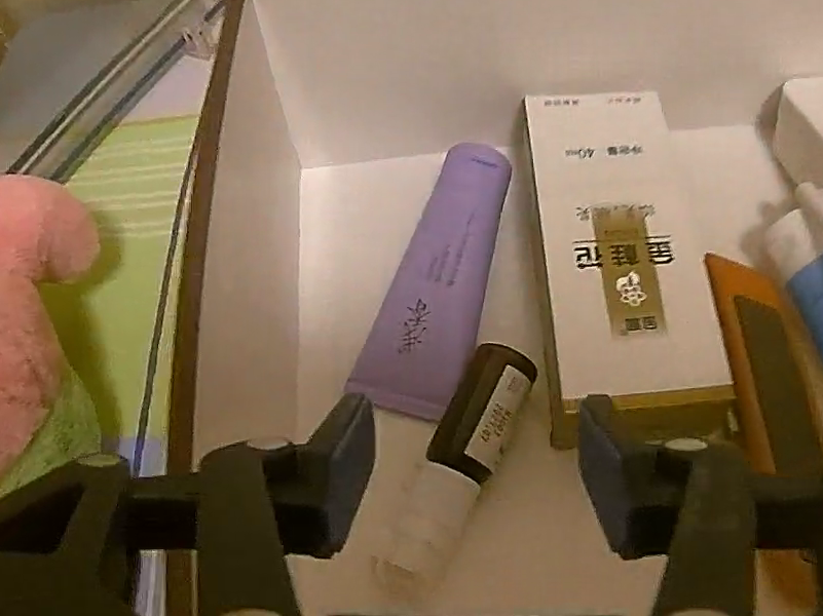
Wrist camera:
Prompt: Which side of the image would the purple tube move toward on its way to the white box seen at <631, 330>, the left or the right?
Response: Right

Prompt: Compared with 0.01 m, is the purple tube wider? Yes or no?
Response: Yes

